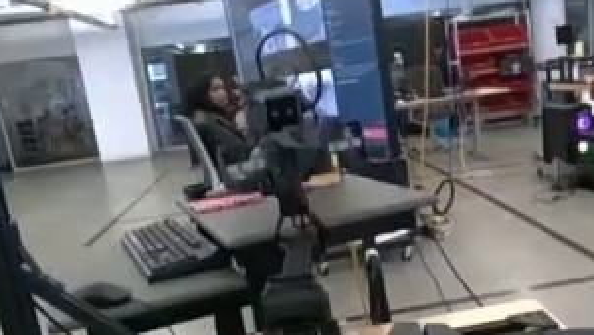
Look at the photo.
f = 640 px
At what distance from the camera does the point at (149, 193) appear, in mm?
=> around 4801 mm
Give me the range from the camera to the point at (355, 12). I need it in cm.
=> around 114.2 cm
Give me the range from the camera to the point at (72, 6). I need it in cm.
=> around 540.3 cm
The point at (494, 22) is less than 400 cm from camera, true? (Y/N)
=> N
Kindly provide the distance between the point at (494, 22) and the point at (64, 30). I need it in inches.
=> around 136.8 in
